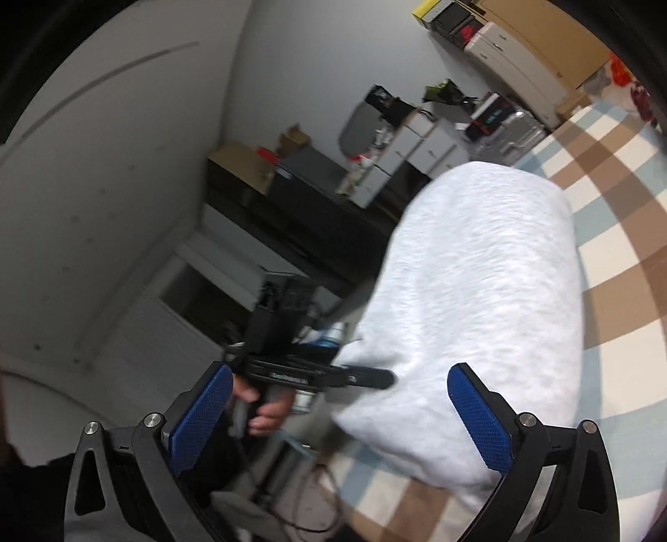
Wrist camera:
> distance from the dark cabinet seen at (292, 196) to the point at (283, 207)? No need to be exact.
About 0.2 m
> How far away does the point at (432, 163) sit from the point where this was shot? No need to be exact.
About 1.4 m
